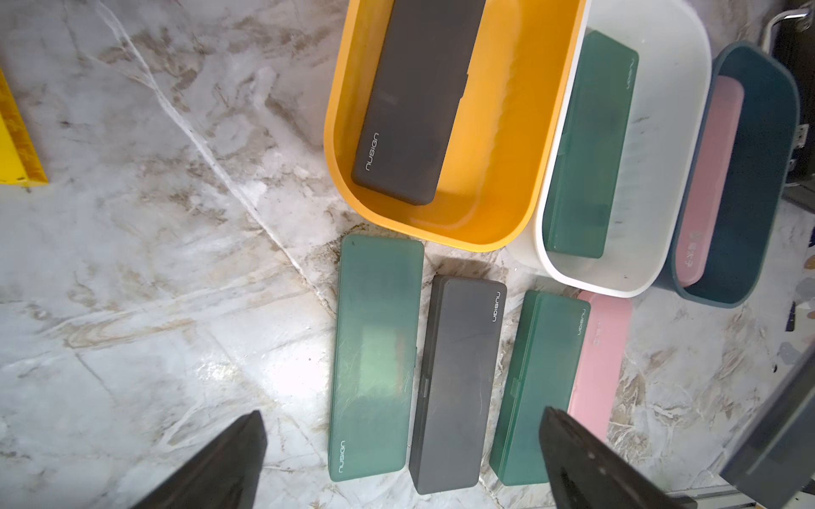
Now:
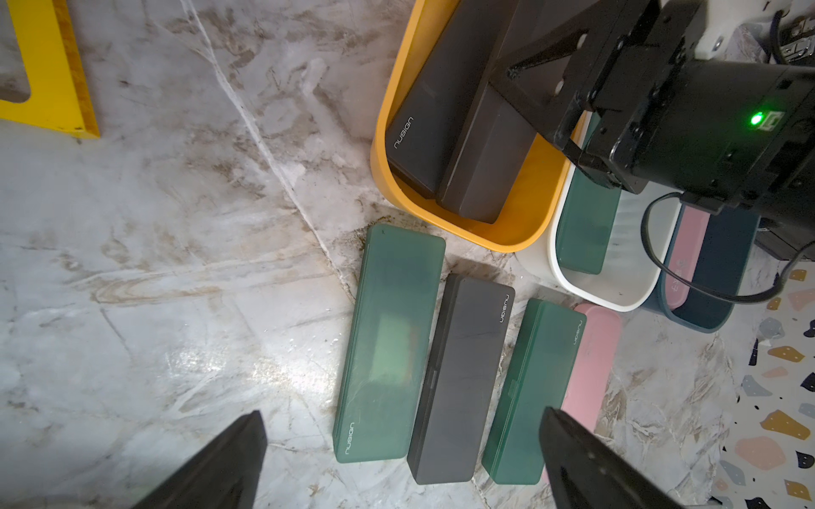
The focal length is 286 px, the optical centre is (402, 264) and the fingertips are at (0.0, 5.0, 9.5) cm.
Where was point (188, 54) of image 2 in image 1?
[127, 83]
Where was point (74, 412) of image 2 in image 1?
[64, 456]
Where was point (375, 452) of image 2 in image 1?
[371, 467]
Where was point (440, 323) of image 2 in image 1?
[429, 328]
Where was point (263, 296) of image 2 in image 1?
[239, 322]
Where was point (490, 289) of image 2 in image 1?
[478, 288]
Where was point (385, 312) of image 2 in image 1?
[367, 325]
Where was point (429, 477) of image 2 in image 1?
[431, 487]
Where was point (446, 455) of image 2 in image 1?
[447, 462]
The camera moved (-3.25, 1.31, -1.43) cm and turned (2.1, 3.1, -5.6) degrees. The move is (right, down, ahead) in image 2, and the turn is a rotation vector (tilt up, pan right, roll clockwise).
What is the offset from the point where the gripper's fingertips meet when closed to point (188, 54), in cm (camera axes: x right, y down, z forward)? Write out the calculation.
In image 1: (127, 83)
Lens distortion: small
Without the rotation = (127, 83) rotated by (-2.1, -3.1, 5.6) degrees = (123, 61)
Shift in x = 123 - 188 = -65 px
Pixels from centre = 123 - 402 = -279 px
Depth = (focal length * move right - pixels from centre * move ahead) / shift = (286 * (-3.25) - (-279) * (-1.43)) / (-65) = (-929.5 - 398.97) / (-65) = -1328.47 / (-65) = 20.4 cm
Right of the camera: about -15.2 cm
Down from the camera: about -14.1 cm
Offset = (right, down, depth) - fingertips = (-15.2, -14.1, 20.4) - (0.0, 5.0, 9.5) = (-15.2, -19.1, 10.9) cm
Between the fingers? no
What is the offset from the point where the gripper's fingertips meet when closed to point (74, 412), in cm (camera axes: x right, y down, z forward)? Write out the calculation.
In image 1: (64, 456)
Lens distortion: small
Without the rotation = (64, 456) rotated by (-2.1, -3.1, 5.6) degrees = (-5, 448)
Shift in x = -5 - 74 = -79 px
Pixels from centre = -5 - 402 = -407 px
Depth = (focal length * move right - pixels from centre * move ahead) / shift = (286 * (-3.25) - (-407) * (-1.43)) / (-79) = (-929.5 - 582.01) / (-79) = -1511.51 / (-79) = 19.1 cm
Right of the camera: about -22.0 cm
Down from the camera: about 9.2 cm
Offset = (right, down, depth) - fingertips = (-22.0, 9.2, 19.1) - (0.0, 5.0, 9.5) = (-22.0, 4.2, 9.6) cm
Between the fingers? no
